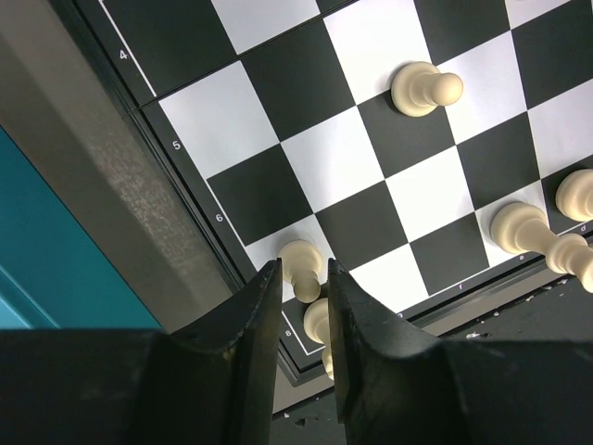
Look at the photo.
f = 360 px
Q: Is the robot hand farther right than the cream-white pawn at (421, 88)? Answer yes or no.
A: No
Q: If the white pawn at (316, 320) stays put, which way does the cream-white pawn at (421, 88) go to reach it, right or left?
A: Left
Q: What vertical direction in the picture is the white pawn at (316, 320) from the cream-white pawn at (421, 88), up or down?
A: Down
